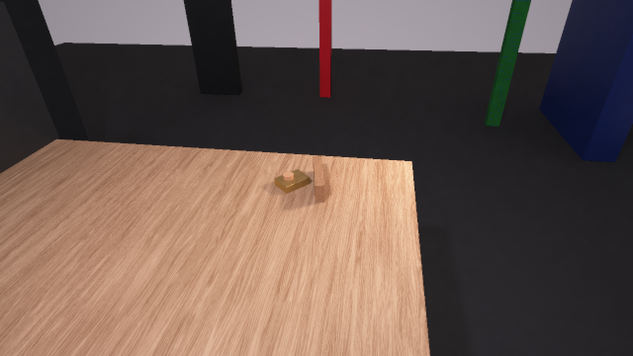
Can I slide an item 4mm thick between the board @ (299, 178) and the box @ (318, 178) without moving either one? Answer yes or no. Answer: Yes
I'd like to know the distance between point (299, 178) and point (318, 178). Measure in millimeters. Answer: 73mm
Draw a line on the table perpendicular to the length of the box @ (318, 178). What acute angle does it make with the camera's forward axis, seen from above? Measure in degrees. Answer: 88 deg
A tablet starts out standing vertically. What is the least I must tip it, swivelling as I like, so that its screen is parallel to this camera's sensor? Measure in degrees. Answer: 32 deg
